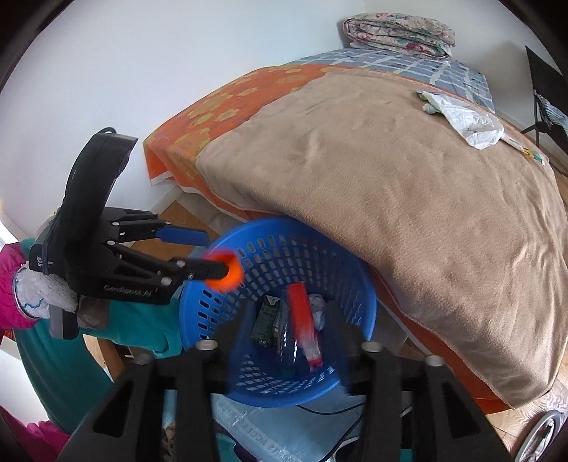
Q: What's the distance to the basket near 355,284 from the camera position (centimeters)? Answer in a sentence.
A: The basket near 355,284 lies at roughly 27.6 centimeters from the camera.
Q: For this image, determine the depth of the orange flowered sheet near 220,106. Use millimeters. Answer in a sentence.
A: The depth of the orange flowered sheet near 220,106 is 534 millimeters.
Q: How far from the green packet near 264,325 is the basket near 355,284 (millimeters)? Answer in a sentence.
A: distance from the basket near 355,284 to the green packet near 264,325 is roughly 231 millimeters
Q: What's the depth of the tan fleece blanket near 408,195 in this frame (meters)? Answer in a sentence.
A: From where the picture was taken, the tan fleece blanket near 408,195 is about 0.212 meters away.
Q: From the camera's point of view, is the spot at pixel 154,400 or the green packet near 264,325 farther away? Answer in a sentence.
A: Between the green packet near 264,325 and the spot at pixel 154,400, the one lying at greater depth is the green packet near 264,325.
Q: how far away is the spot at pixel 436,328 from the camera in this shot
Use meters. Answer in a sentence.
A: From where the picture was taken, the spot at pixel 436,328 is about 0.178 meters away.
